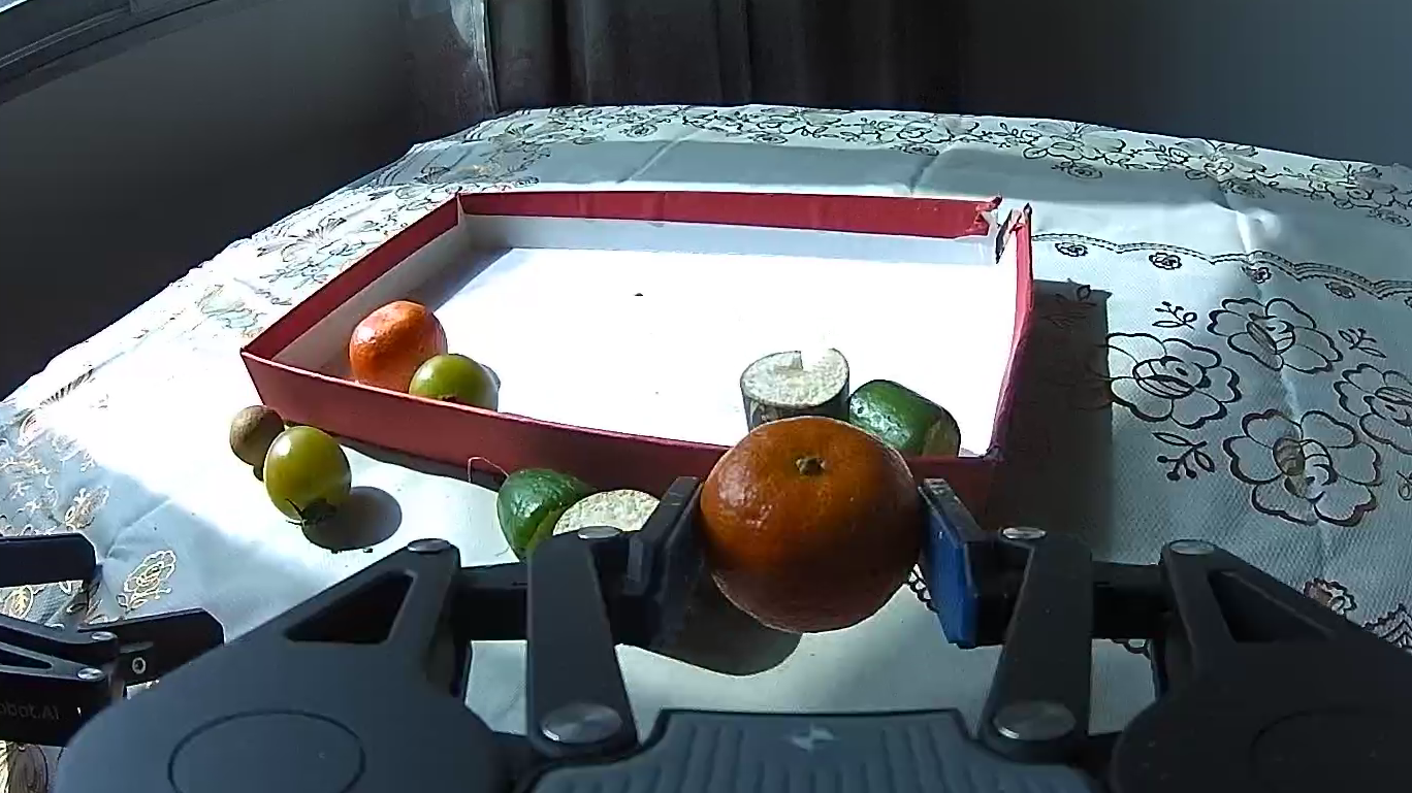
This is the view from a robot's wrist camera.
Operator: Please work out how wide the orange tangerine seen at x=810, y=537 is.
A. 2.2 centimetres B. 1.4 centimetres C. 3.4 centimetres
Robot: C
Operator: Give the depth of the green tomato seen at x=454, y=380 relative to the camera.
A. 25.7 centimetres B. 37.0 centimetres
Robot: A
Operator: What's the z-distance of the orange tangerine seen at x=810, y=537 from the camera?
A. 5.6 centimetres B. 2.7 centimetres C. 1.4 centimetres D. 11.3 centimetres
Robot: D
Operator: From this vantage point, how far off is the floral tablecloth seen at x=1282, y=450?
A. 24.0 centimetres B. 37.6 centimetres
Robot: A
